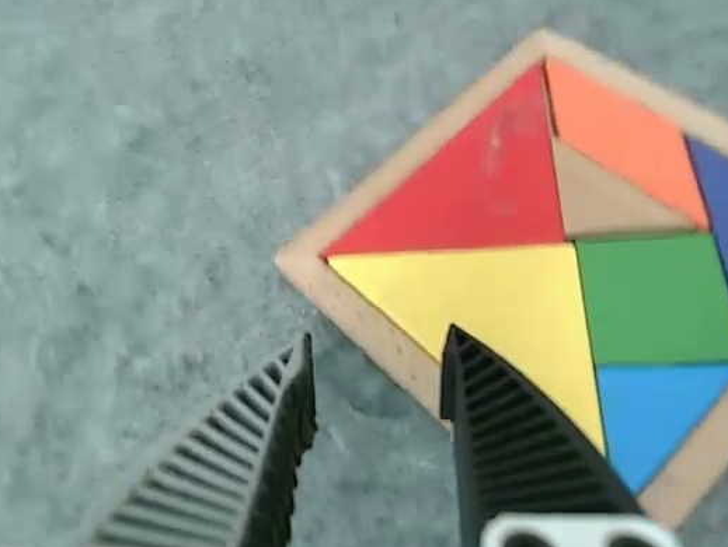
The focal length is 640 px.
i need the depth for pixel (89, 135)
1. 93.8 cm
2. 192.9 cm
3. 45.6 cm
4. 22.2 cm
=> 4. 22.2 cm
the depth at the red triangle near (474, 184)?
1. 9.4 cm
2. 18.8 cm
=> 2. 18.8 cm
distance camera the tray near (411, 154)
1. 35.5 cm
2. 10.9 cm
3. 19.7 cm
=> 3. 19.7 cm
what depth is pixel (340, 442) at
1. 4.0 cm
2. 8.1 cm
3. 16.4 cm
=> 3. 16.4 cm
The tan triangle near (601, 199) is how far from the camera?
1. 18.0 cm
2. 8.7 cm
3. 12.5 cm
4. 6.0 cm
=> 1. 18.0 cm
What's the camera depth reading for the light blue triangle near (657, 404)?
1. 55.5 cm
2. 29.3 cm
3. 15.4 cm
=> 3. 15.4 cm
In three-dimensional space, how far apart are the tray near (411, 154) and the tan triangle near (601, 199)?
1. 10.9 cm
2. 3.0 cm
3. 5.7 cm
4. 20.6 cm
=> 3. 5.7 cm
